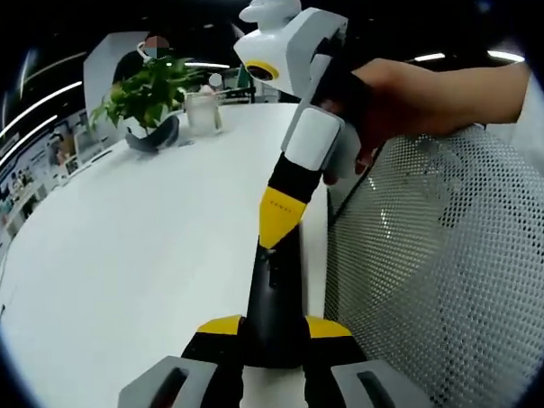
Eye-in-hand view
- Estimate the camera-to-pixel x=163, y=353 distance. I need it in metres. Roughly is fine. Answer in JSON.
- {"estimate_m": 0.09}
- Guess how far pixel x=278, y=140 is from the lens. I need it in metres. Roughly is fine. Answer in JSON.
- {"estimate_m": 0.45}
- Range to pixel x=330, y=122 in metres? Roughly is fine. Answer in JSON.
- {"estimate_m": 0.08}
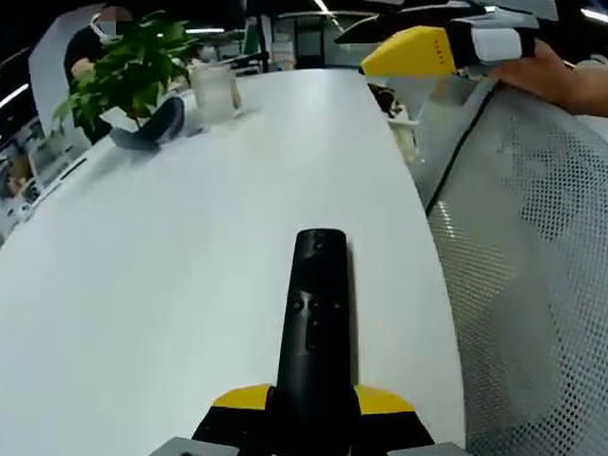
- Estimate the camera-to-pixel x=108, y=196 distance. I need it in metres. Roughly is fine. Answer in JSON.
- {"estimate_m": 0.32}
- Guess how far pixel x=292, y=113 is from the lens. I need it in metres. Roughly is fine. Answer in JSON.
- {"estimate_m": 0.48}
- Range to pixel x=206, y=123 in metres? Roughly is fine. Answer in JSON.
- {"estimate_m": 0.49}
